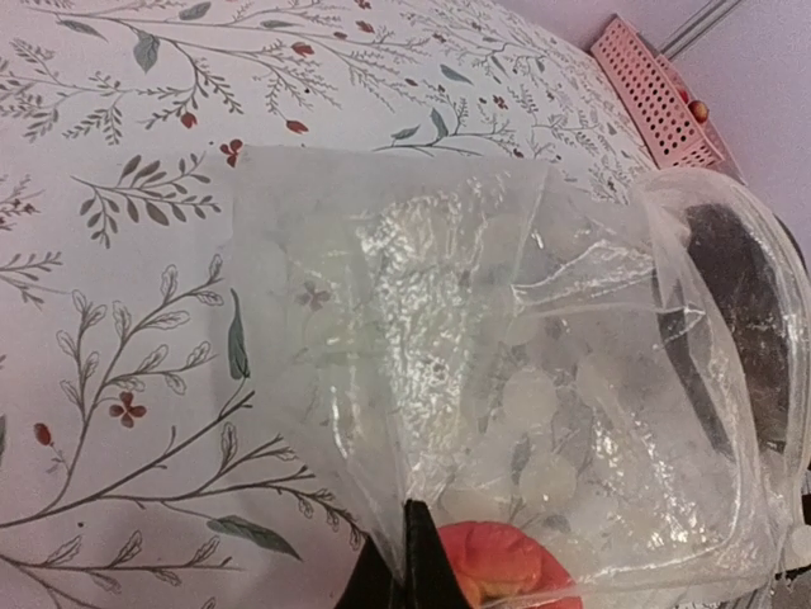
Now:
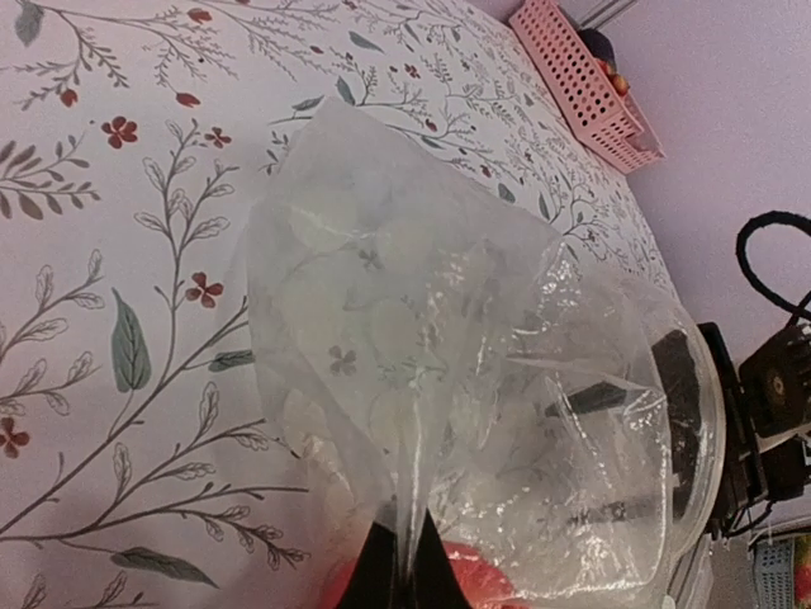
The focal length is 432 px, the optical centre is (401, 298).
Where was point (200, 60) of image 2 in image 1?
[306, 90]
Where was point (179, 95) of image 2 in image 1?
[289, 122]
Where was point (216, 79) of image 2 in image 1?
[321, 108]
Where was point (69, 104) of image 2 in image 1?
[189, 126]
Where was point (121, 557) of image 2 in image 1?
[216, 523]
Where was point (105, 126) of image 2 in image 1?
[224, 147]
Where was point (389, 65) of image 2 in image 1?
[479, 96]
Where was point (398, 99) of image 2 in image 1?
[488, 129]
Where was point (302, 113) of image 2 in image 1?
[400, 142]
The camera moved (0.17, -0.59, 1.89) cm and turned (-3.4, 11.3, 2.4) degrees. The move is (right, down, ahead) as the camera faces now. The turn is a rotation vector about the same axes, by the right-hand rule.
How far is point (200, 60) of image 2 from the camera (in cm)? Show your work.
Match in image 1: (306, 90)
Lens distortion: too large to triangulate
Depth ≈ 18.3 cm
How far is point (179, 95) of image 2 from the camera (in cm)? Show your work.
Match in image 1: (289, 122)
Lens distortion: too large to triangulate
Depth ≈ 16.8 cm
